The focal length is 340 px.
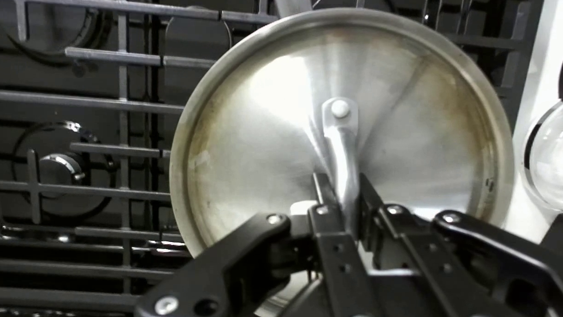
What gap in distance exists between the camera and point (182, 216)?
19.1cm

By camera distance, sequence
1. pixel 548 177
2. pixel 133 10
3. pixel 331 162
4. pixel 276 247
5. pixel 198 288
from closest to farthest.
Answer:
pixel 198 288
pixel 276 247
pixel 331 162
pixel 133 10
pixel 548 177

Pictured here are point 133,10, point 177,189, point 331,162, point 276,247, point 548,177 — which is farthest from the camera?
point 548,177

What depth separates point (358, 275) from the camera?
3.41 inches

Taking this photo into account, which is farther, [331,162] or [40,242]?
[40,242]

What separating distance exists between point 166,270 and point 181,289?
0.38 meters

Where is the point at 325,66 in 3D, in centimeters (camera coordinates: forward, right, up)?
(17.5, 2.3, 4.8)

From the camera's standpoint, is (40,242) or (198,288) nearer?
(198,288)

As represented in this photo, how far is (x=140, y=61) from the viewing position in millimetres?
359

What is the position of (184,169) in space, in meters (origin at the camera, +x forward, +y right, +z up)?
(0.192, -0.055, -0.006)

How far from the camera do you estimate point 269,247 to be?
11.2 centimetres

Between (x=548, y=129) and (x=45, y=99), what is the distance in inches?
22.28

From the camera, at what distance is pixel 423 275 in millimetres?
88

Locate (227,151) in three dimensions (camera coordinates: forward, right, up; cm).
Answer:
(18.7, -3.0, 0.4)

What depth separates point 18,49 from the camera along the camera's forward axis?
1.242 feet

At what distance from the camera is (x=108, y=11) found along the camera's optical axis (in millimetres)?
365

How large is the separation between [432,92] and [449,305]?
5.02 inches

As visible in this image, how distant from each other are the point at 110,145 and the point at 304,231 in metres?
0.33

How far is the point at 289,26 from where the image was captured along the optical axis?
173mm

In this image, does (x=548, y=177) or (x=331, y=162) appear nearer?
(x=331, y=162)

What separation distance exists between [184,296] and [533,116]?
46.2cm

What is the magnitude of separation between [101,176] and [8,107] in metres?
0.13

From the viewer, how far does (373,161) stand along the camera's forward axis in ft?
0.57
